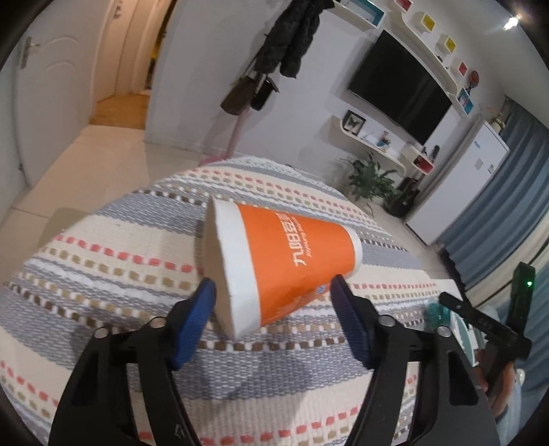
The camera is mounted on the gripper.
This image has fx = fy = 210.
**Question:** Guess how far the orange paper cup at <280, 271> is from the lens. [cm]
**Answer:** 12.6cm.

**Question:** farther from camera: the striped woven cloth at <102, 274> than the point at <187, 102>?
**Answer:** No.

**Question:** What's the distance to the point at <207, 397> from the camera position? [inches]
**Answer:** 3.8in.

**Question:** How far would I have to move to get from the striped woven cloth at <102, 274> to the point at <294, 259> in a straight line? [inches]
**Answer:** 5.5in.

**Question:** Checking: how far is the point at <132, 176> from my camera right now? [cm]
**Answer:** 111.3cm.

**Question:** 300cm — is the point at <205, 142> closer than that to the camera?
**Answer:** Yes.

